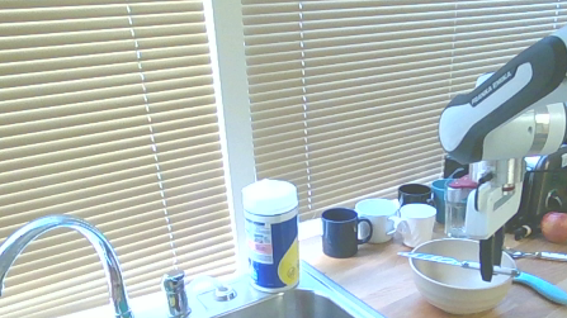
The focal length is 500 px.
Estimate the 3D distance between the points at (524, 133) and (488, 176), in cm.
12.5
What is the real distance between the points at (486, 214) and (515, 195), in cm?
16.2
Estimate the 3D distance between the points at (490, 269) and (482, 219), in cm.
12.3
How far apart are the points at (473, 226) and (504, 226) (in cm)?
13.3
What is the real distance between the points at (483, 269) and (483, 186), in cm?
15.7
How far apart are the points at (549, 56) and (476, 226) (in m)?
0.311
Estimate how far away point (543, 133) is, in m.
0.696
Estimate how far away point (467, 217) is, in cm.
79.3
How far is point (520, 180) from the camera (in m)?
0.818
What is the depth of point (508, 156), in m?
0.720
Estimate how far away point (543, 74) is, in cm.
54.3
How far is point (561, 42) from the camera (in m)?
0.533
